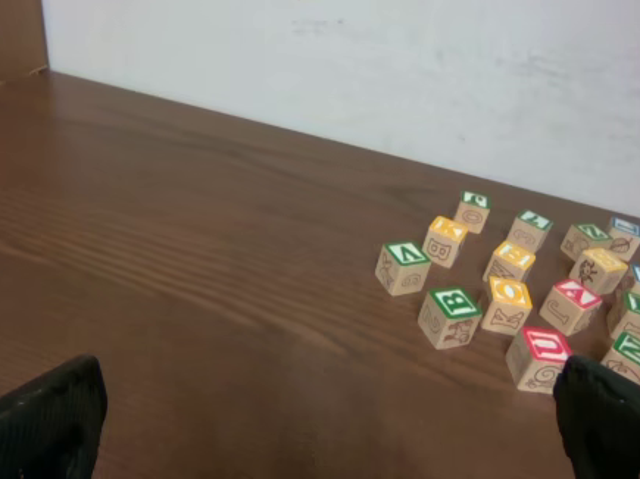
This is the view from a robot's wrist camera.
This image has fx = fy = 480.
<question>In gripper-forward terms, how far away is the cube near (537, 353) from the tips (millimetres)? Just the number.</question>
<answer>168</answer>
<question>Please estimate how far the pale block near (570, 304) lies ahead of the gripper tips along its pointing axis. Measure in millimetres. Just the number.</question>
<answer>229</answer>
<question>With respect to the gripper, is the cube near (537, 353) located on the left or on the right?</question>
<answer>right</answer>
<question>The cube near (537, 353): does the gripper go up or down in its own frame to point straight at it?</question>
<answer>down</answer>
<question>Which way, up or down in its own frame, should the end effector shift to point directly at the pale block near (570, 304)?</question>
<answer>down</answer>
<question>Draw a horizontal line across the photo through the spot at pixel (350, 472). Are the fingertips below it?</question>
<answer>no</answer>
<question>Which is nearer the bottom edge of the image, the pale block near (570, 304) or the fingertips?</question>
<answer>the fingertips</answer>
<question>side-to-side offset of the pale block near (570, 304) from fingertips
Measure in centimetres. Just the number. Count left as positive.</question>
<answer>-18.7</answer>
